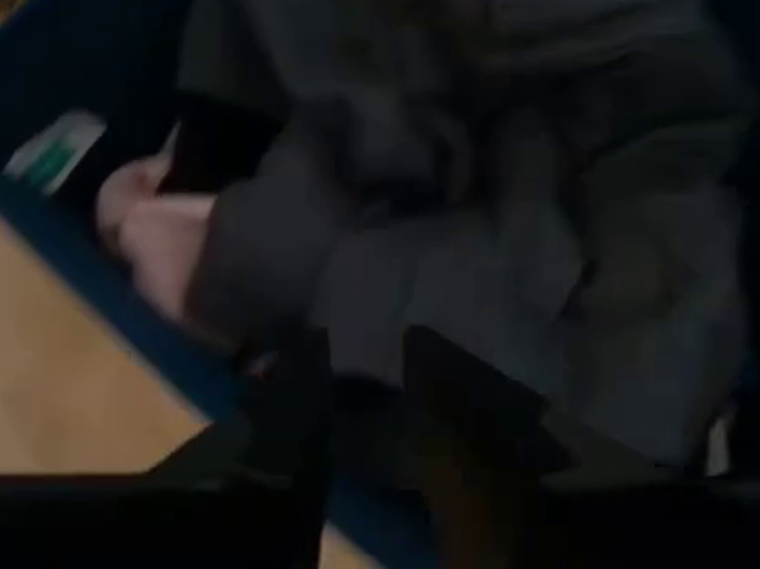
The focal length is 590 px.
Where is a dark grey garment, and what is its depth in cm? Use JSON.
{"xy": [484, 202], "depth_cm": 25.9}
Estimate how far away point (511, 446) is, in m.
0.062
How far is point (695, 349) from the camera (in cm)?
20.9
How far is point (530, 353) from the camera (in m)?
0.210
